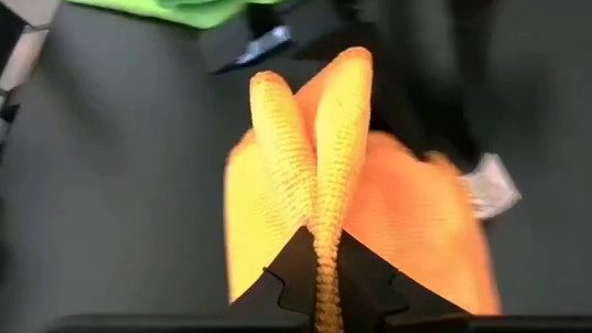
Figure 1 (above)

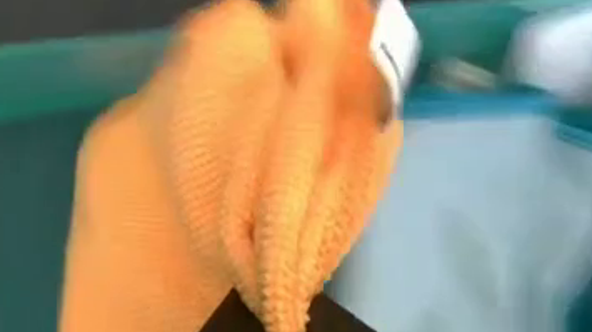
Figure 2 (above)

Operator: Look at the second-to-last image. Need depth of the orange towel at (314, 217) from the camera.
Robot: The depth is 4.0 inches.
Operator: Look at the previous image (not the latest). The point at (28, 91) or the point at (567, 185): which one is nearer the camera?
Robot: The point at (567, 185) is closest.
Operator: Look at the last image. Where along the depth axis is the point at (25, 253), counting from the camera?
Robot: 6.4 inches.
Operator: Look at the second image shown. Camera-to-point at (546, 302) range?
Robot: Depth: 8.4 inches.
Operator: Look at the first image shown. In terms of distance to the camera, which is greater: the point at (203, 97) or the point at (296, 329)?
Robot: The point at (203, 97), it's more distant.
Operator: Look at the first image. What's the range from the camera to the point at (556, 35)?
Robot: Close to 7.0 inches.
